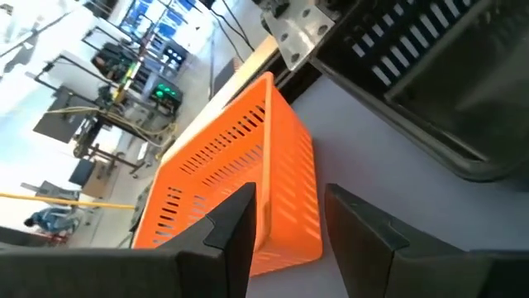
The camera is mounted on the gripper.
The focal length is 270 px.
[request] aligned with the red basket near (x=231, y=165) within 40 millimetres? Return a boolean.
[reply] false
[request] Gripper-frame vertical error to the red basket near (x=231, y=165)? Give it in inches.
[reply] down by 1.6 inches
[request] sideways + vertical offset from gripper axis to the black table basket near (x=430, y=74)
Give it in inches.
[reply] right by 3.1 inches / up by 1.8 inches
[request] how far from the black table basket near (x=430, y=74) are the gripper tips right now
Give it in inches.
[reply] 4.1 inches
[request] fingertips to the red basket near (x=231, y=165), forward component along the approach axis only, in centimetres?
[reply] 13.1 centimetres
